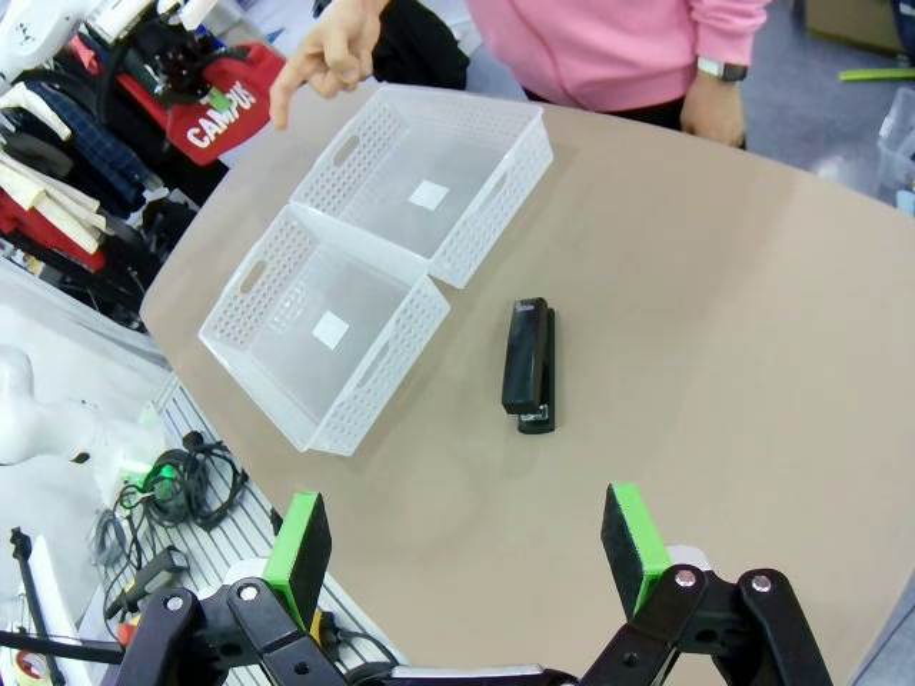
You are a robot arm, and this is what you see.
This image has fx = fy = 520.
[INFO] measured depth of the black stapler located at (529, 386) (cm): 41
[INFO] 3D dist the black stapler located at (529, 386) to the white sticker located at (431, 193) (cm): 33
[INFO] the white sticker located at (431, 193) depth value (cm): 63
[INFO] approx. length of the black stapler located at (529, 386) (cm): 12
